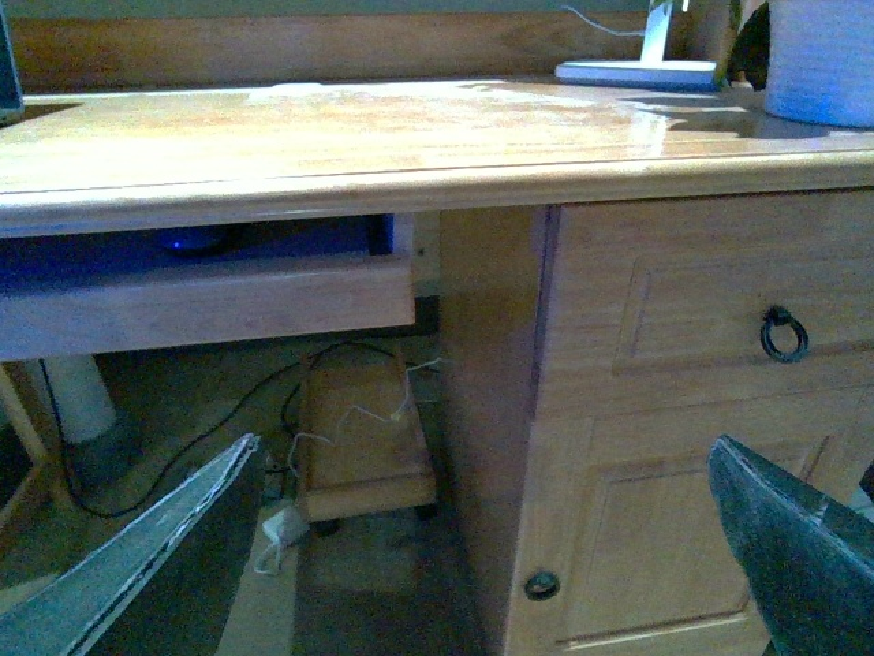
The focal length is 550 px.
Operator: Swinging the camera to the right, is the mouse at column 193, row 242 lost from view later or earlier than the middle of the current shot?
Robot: earlier
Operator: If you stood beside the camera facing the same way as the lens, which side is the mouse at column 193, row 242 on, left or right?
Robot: left
